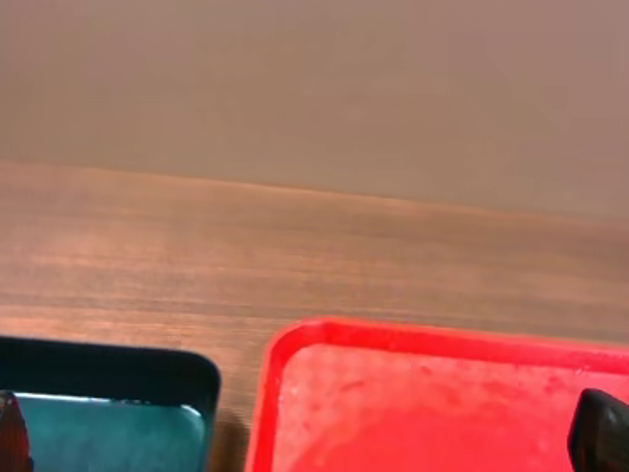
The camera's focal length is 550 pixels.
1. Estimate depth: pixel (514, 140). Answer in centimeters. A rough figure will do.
about 59 cm
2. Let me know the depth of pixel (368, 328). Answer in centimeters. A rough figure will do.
about 40 cm
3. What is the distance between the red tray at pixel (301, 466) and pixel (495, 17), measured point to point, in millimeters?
about 449 mm
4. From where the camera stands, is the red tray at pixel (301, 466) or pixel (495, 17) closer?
the red tray at pixel (301, 466)
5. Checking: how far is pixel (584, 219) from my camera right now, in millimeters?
about 635 mm
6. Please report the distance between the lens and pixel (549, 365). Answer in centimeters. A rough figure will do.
about 40 cm
